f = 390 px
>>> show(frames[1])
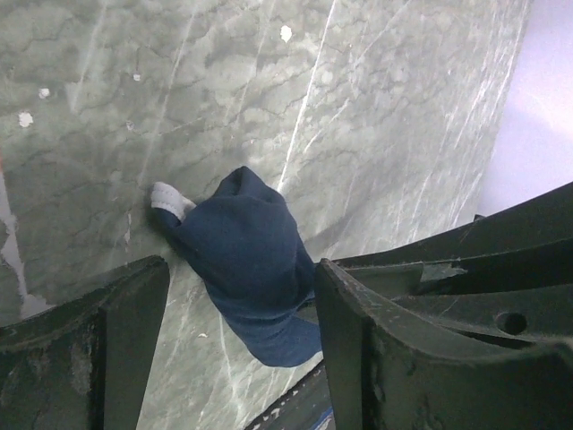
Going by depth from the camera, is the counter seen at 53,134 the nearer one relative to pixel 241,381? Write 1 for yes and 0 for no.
1

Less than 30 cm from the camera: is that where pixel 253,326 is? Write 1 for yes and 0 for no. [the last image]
1

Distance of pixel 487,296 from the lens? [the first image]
15.2 cm

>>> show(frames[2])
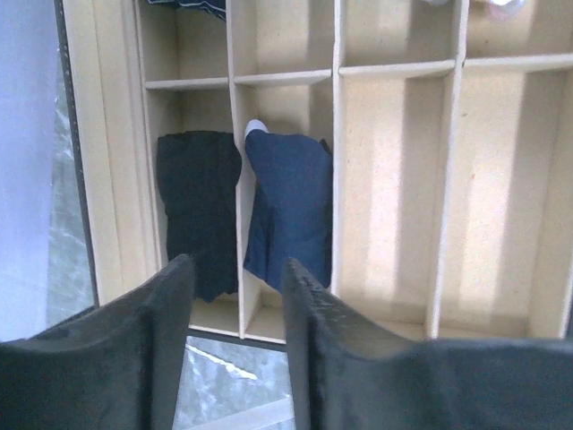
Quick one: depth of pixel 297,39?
24.5 cm

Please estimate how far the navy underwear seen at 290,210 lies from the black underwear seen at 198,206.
5.7 cm

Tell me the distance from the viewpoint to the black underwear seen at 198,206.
23.4 cm

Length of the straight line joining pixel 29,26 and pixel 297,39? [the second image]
20.7 cm

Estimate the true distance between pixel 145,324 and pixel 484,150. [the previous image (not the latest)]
51.9 cm

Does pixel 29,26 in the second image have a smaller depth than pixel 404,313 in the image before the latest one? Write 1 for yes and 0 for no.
0

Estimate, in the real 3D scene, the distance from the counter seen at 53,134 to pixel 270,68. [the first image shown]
9.5 cm

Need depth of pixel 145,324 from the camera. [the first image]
12.1 cm

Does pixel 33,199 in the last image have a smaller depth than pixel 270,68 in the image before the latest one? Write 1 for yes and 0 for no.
0

